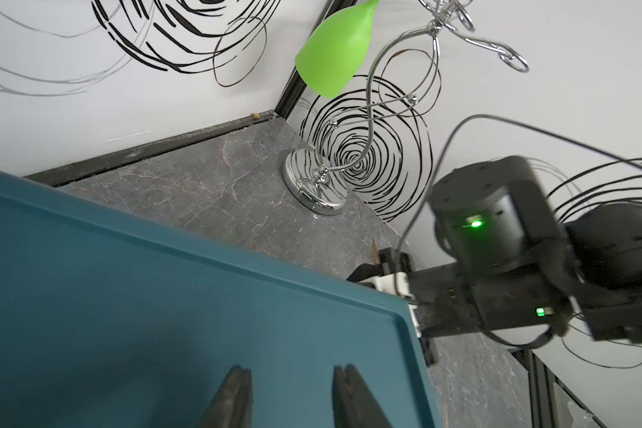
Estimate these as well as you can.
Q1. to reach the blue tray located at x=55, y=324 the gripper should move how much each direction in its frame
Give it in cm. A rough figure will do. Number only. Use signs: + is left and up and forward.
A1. (7, 2, 0)

